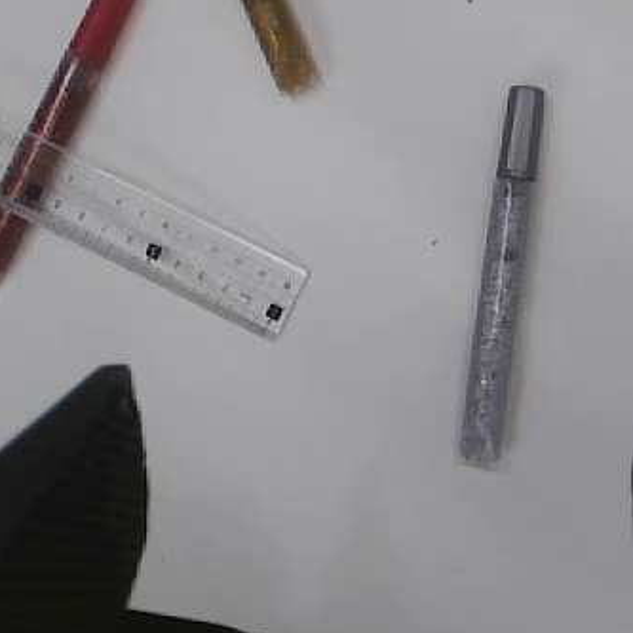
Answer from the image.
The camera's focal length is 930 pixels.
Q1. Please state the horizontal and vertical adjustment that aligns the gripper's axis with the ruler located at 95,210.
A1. Left by 10.3cm; down by 7.6cm.

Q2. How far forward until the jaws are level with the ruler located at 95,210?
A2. 21.5cm.

